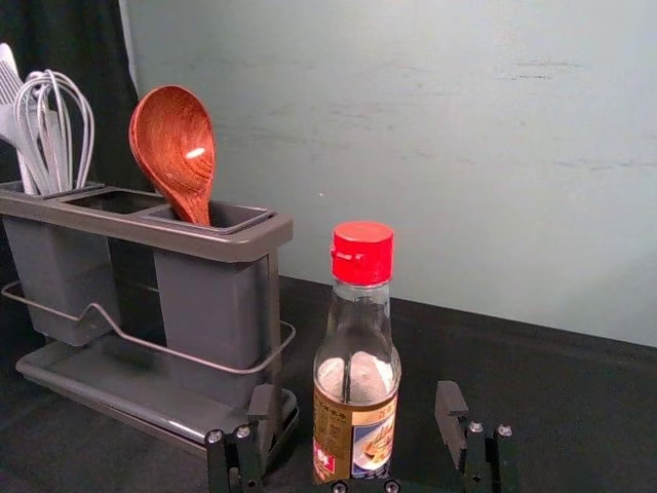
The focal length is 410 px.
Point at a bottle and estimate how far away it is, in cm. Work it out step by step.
Pixel: (356, 372)
Edge pixels: (317, 351), (396, 351)
Size in the image = 396 − 317 = 79 px
True size ≈ 4.2 cm
Distance = focal length × true size / size in the image = 410 × 4.2 / 79 = 21.8 cm
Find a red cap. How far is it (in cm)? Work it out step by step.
Pixel: (361, 252)
Edge pixels: (331, 251), (392, 254)
Size in the image = √((392 − 331)² + (254 − 251)²) = 61 px
True size ≈ 2.8 cm
Distance = focal length × true size / size in the image = 410 × 2.8 / 61 = 18.8 cm
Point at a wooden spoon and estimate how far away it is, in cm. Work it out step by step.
Pixel: (171, 138)
Edge pixels: (171, 86), (171, 205)
Size in the image = 205 − 86 = 119 px
True size ≈ 7.3 cm
Distance = focal length × true size / size in the image = 410 × 7.3 / 119 = 25.2 cm
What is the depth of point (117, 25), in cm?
83.1
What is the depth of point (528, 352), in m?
0.40
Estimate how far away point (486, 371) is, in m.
0.38
